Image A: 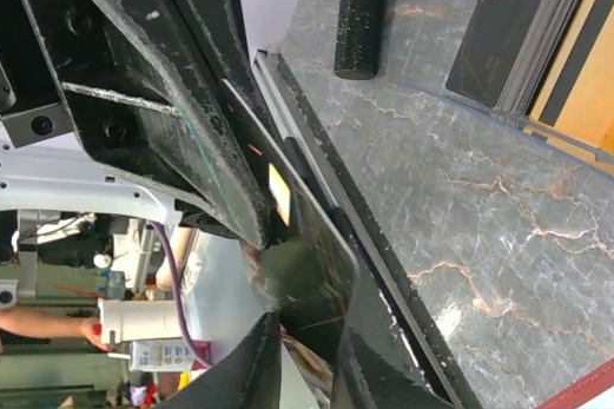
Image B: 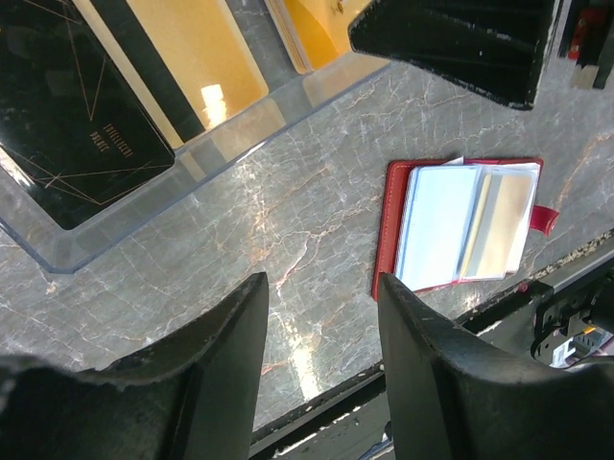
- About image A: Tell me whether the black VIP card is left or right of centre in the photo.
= right
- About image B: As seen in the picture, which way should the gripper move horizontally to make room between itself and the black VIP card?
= right
